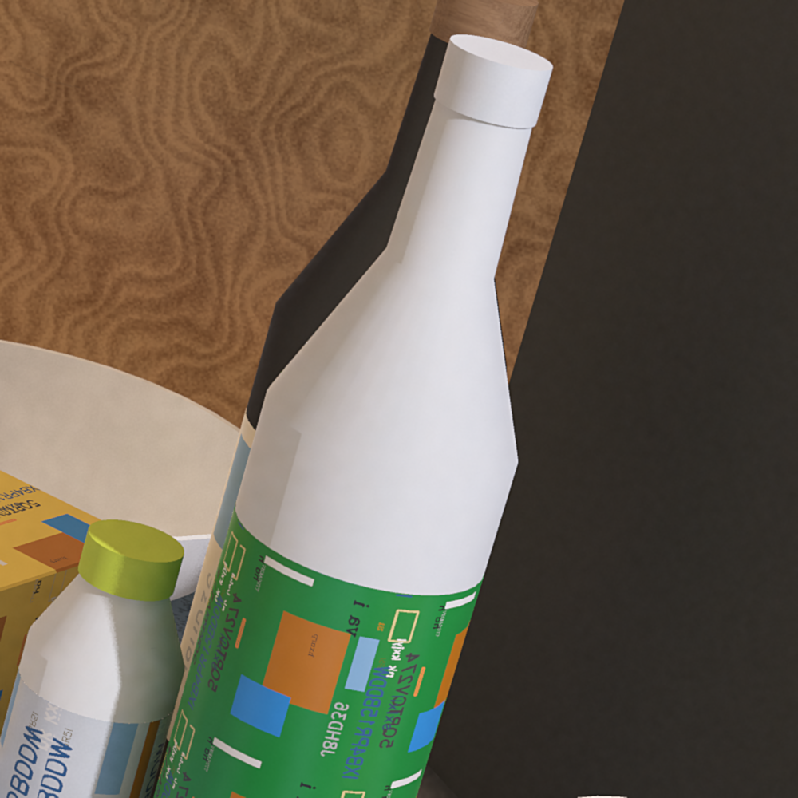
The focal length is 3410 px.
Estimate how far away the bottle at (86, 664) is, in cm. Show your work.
True size: about 4.9 cm
Opposite edges: (24, 648), (178, 689)
Apparent size = sqrt((178 - 24)^2 + (689 - 648)^2) = 159 px
Distance from the camera = focal length * true size / apparent size = 3410 * 4.9 / 159 = 105.1 cm
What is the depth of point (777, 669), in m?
1.06
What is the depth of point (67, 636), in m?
1.02
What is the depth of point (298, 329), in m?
1.05
